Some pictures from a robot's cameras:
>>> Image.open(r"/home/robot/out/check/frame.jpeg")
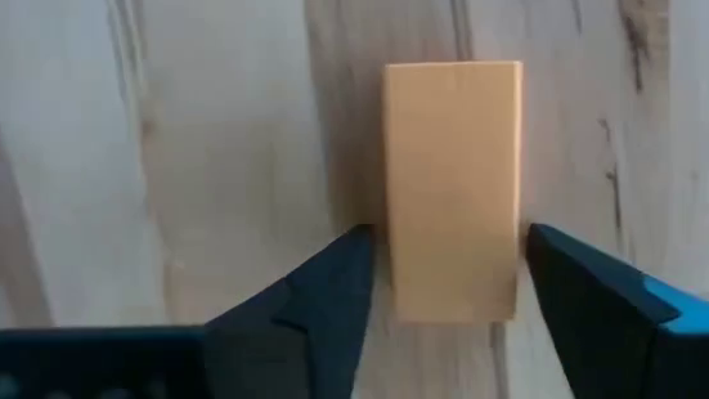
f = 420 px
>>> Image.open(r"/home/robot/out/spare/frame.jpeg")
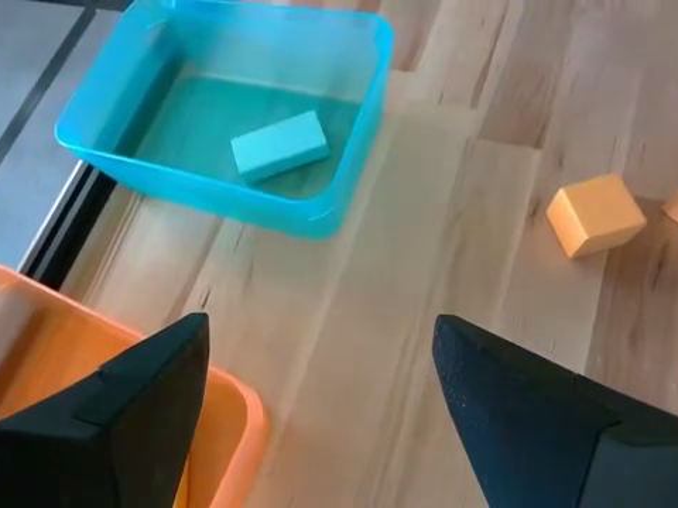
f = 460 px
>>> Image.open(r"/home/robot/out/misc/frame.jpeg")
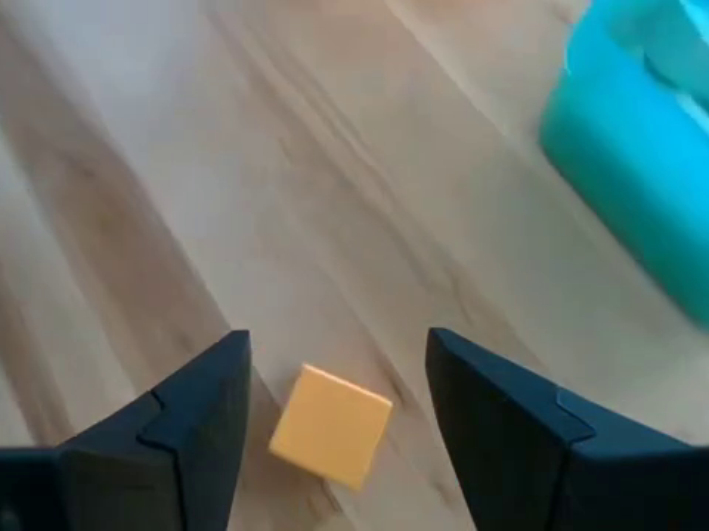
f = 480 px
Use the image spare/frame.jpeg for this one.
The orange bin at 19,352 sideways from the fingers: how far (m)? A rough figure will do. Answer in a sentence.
Compared with the fingertips, the orange bin at 19,352 sits off to the side by 0.19 metres to the left.
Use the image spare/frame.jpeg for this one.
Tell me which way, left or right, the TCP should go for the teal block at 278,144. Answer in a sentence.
Relative to my fingers, the teal block at 278,144 is on my left.
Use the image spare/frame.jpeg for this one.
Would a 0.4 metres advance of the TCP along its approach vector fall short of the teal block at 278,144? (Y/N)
N.
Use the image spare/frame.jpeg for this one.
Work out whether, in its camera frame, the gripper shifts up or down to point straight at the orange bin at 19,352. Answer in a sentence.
The gripper, to aim squarely at the orange bin at 19,352, must move in the image down.
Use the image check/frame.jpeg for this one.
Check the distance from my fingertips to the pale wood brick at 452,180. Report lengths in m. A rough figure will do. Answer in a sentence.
The pale wood brick at 452,180 sits 0.02 metres from the gripper's fingertips.
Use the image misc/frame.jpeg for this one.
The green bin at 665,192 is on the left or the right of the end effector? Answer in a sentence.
For alignment with the green bin at 665,192, the direction of travel is right.
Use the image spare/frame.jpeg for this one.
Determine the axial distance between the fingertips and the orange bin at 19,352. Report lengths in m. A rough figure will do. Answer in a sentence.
Moving straight along its axis, the tool tip reaches the level of the orange bin at 19,352 after 0.16 metres.
